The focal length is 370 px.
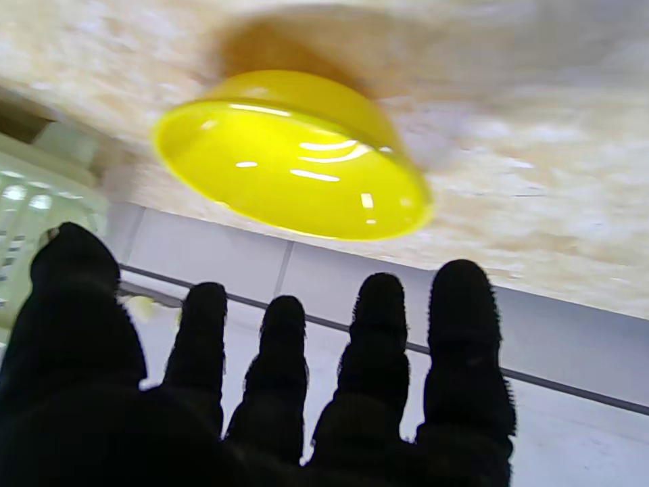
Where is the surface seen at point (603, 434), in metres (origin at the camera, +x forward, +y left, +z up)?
(0.431, -0.299, -0.207)

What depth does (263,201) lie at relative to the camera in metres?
0.24

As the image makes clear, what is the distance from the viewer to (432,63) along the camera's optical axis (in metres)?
0.16

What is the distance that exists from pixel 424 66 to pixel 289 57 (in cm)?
6.0

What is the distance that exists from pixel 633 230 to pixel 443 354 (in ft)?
0.70

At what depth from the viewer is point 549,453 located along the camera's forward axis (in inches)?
16.81

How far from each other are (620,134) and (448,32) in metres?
0.09

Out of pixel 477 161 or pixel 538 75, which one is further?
pixel 477 161

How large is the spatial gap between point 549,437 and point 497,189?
342mm

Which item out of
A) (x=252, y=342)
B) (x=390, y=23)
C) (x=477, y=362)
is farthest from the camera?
(x=252, y=342)

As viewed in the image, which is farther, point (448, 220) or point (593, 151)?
point (448, 220)

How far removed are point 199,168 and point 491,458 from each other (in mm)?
193

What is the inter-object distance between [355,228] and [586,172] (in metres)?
0.12

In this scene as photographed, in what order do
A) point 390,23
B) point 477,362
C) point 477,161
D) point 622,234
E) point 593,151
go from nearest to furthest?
1. point 477,362
2. point 390,23
3. point 593,151
4. point 477,161
5. point 622,234

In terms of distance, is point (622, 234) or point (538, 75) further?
point (622, 234)

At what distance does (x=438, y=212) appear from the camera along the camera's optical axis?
0.29 meters

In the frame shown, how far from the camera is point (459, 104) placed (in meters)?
0.18

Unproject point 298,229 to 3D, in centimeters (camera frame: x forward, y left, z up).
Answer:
(25.5, 1.9, 0.9)

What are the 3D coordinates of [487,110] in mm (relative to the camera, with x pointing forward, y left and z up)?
(176, -71, 59)

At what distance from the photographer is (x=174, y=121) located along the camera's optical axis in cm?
15.8

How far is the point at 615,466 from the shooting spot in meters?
0.42

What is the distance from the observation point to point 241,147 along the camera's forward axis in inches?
8.42

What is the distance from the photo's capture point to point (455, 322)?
0.11 meters
